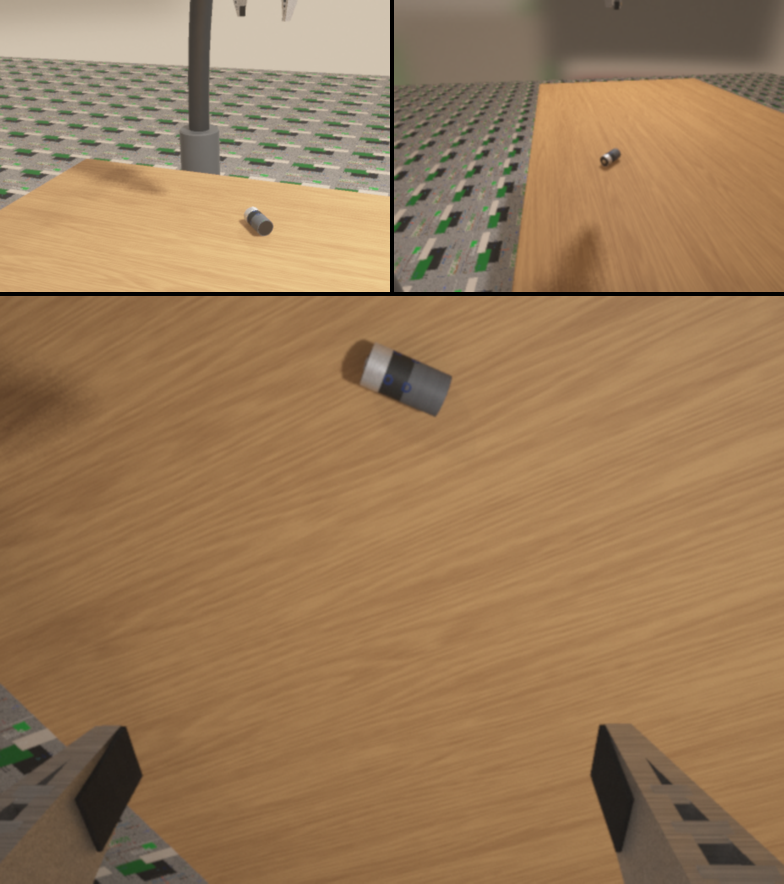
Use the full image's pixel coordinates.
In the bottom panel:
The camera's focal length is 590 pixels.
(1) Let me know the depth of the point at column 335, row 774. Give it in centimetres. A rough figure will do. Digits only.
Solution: 56
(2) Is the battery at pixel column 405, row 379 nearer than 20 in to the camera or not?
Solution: yes
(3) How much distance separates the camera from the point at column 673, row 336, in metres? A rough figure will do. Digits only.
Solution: 0.34
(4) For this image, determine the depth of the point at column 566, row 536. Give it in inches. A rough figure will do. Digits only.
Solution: 16
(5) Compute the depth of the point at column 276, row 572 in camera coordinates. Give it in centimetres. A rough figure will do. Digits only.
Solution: 44
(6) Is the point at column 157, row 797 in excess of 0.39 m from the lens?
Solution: yes
